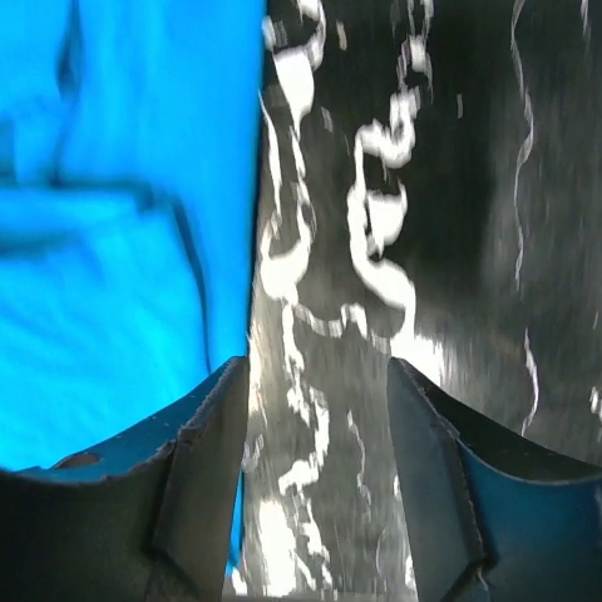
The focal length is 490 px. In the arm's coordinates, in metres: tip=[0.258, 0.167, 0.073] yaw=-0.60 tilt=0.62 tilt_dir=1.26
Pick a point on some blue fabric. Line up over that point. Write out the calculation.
Blue fabric: pixel (87, 128)
Going straight down, the gripper lands at: (347, 310)
Gap right in the image: about -0.095 m
Gap up in the image: about 0.074 m
Image right, in the arm's axes = (cos(yaw), sin(yaw)) = (cos(-0.60), sin(-0.60)) = (0.825, -0.565)
Image up, in the arm's axes = (-sin(yaw), cos(yaw)) = (0.565, 0.825)
Move = gap right * image right + gap up * image up = -0.095 * (0.825, -0.565) + 0.074 * (0.565, 0.825) = (-0.037, 0.115) m
Target = tip + move = (0.258, 0.167) + (-0.037, 0.115) = (0.221, 0.282) m
Length of the move = sqrt((-0.037)^2 + 0.115^2) = 0.121 m
Lined up to begin with (within 0.02 m)? 0.121 >= 0.02, so no
